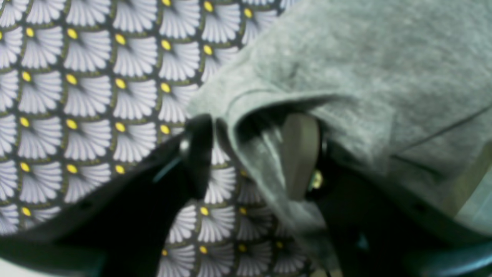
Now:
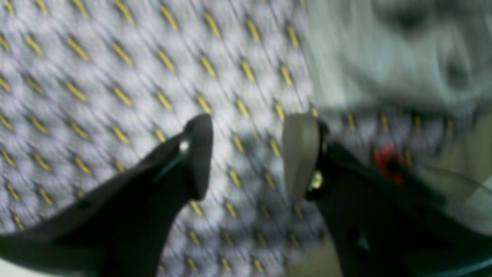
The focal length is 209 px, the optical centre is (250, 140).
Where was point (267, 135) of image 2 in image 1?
hidden
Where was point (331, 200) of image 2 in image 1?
on the gripper
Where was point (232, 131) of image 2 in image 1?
hidden
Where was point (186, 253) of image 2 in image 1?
out of view
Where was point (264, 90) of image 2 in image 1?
hidden
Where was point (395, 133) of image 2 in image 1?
hidden
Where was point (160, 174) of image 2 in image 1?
on the gripper
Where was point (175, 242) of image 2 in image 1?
out of view
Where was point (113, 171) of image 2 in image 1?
hidden
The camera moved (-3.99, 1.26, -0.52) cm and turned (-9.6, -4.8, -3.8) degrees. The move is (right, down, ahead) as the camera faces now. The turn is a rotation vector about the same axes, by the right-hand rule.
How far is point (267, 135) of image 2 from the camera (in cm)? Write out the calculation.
Same point in image 1: hidden, so can't triangulate
Depth ≈ 15.1 cm
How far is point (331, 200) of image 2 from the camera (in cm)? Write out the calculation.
Same point in image 1: it moves with the camera, so can't triangulate
Depth ≈ 8.5 cm
